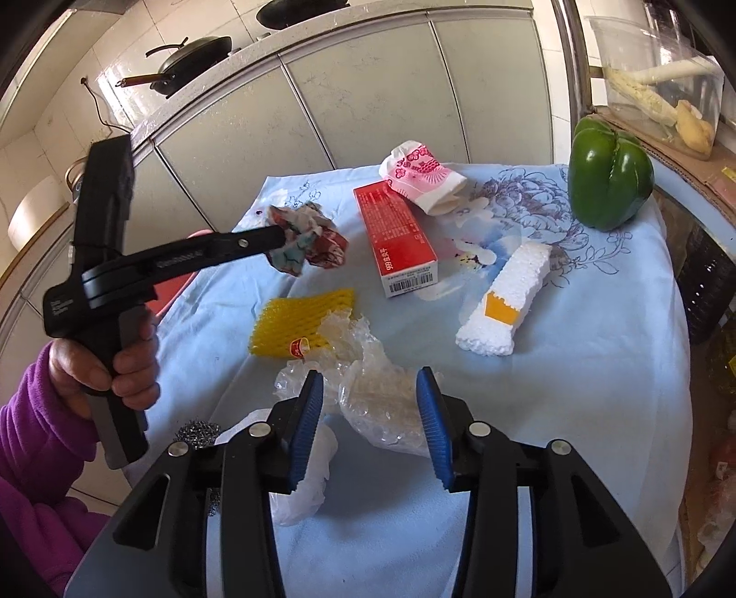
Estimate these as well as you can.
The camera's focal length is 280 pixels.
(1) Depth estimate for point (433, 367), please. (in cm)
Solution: 16 centimeters
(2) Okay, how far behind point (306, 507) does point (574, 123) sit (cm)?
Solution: 17 centimeters
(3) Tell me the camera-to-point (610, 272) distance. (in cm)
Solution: 15 centimeters
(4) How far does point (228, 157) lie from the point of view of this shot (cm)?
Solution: 60 centimeters
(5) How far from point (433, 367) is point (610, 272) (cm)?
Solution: 15 centimeters
